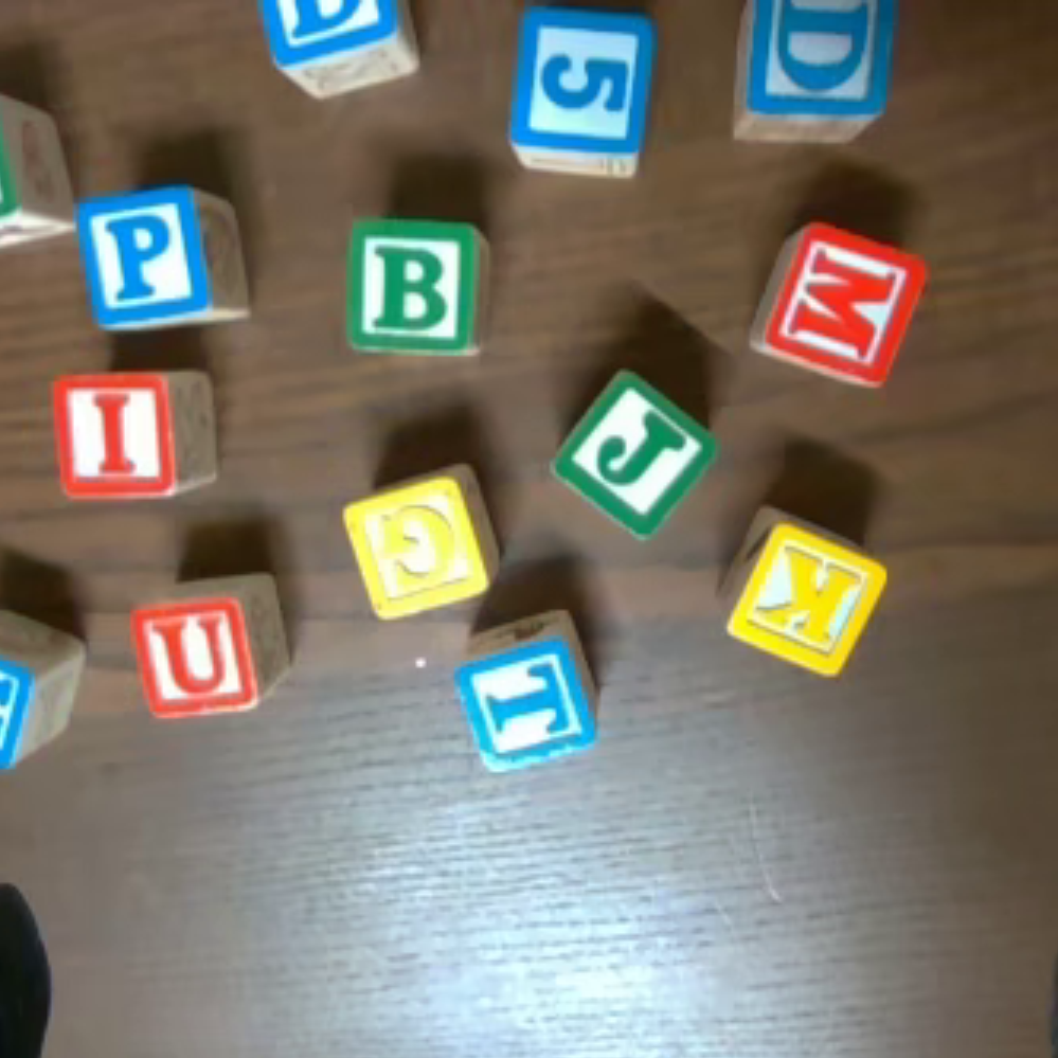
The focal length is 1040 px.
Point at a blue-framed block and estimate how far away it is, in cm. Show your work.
Location: (535, 90)
Opposite edges: (515, 75), (648, 87)
Span in pixels = sqrt((648 - 515)^2 + (87 - 75)^2) = 134 px
Real span: about 3.0 cm
Distance from the camera = focal length * real span / span in pixels = 1040 * 3.0 / 134 = 23.3 cm
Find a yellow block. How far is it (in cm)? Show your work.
Location: (818, 583)
Opposite edges: (750, 571), (861, 626)
Span in pixels = sqrt((861 - 750)^2 + (626 - 571)^2) = 124 px
Real span: about 3.0 cm
Distance from the camera = focal length * real span / span in pixels = 1040 * 3.0 / 124 = 25.2 cm
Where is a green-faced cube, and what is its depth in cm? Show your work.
Location: (633, 462)
Opposite edges: (584, 416), (685, 494)
Span in pixels = sqrt((685 - 584)^2 + (494 - 416)^2) = 128 px
Real span: about 3.1 cm
Distance from the camera = focal length * real span / span in pixels = 1040 * 3.1 / 128 = 25.2 cm
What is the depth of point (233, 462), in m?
0.29
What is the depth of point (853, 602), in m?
0.25
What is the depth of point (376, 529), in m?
0.26
